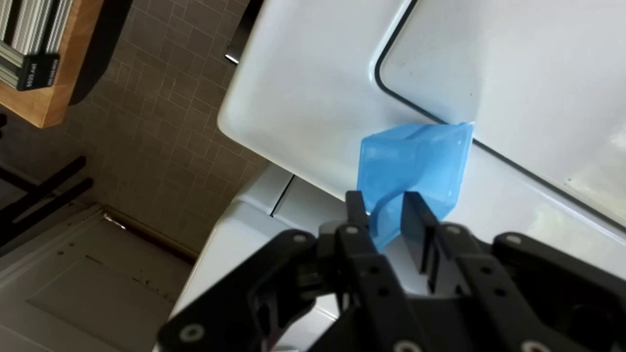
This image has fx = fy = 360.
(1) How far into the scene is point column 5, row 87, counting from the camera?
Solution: About 14.9in.
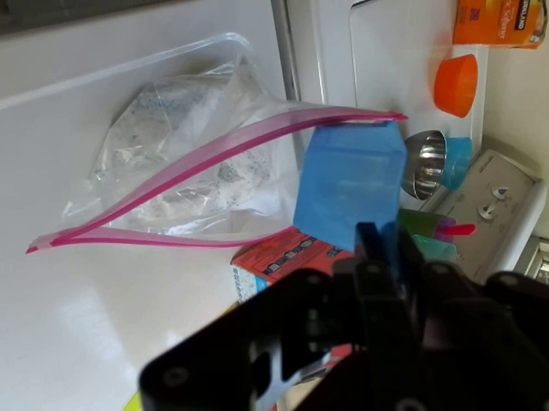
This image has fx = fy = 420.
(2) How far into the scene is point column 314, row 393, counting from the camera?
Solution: About 3.3in.
